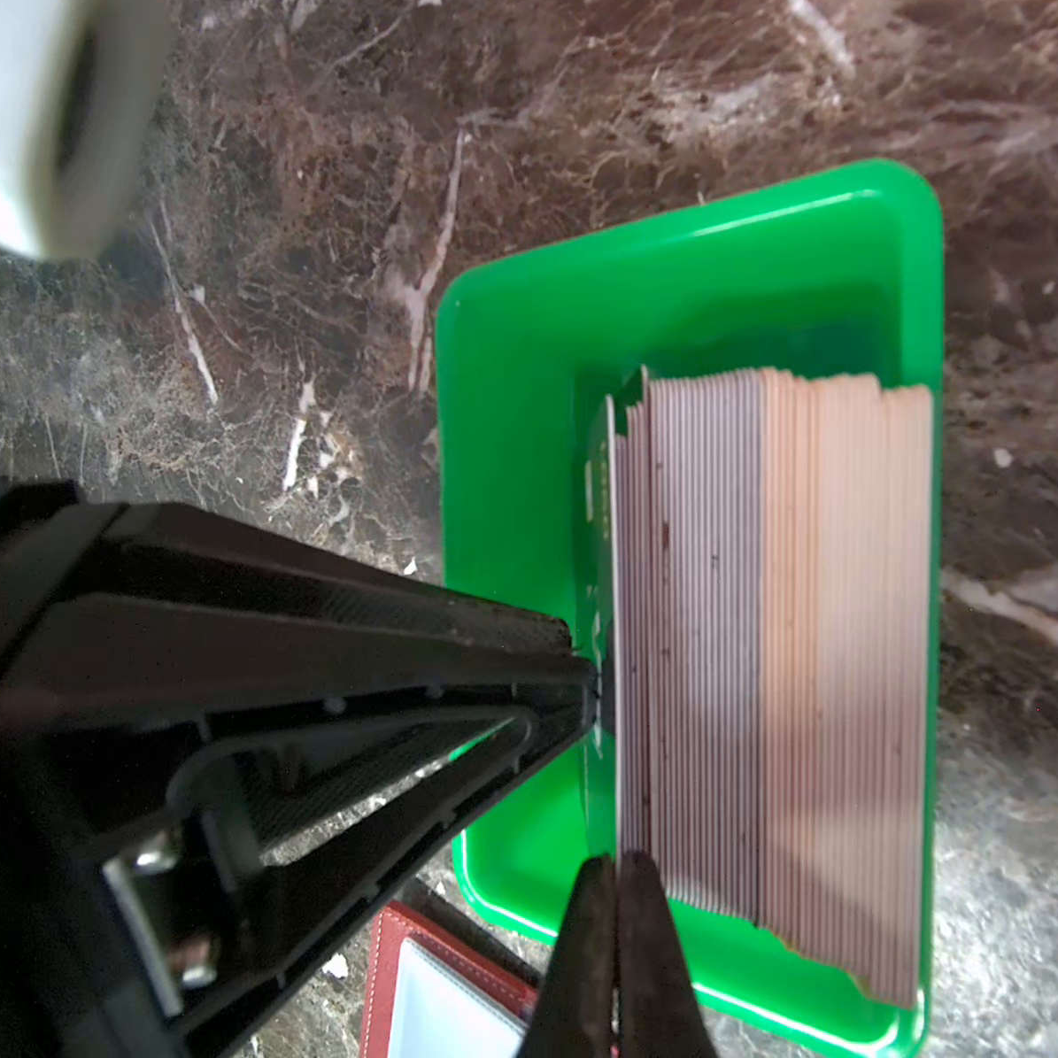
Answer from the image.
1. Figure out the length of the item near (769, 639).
around 83 mm
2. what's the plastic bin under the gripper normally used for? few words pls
Holding or storing small items
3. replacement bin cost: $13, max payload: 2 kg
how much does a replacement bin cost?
A replacement bin costs $13.
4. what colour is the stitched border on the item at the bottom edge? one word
Red
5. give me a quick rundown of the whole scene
A green plastic bin holding a tightly packed row of thin, flat card-like pieces sits on a brown and grey marbled surface. Black gripper fingers reach in from the left and bottom, close to the front of the row. A blurry white object is in the top left corner, and part of a red-edged item with stitching shows at the bottom.
